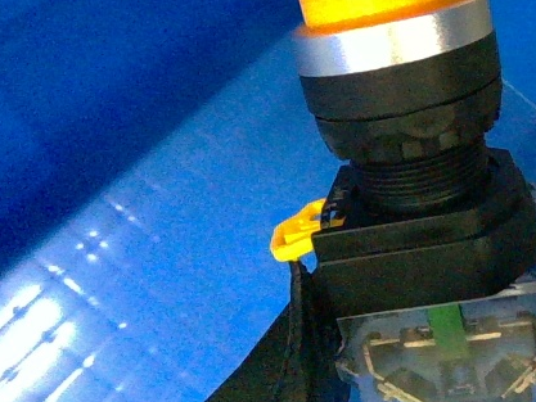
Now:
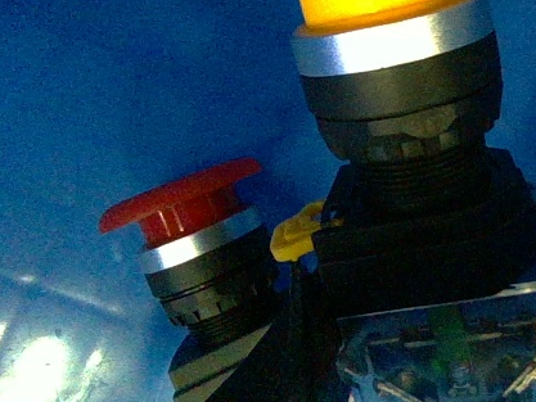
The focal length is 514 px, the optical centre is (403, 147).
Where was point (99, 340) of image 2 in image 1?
hidden
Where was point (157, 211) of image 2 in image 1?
hidden
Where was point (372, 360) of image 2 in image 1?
moved
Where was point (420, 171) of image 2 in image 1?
moved
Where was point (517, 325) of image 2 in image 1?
moved
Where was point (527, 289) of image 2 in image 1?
moved
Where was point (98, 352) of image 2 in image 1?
hidden
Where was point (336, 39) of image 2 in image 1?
moved
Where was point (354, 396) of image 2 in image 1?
on the gripper
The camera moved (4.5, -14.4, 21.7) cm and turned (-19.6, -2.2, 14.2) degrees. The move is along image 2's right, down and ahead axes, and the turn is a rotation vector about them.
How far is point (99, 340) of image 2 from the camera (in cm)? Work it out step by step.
In image 1: hidden, so can't triangulate
Depth by eye ≈ 13.6 cm
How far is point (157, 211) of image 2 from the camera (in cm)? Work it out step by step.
In image 1: hidden, so can't triangulate
Depth by eye ≈ 11.9 cm
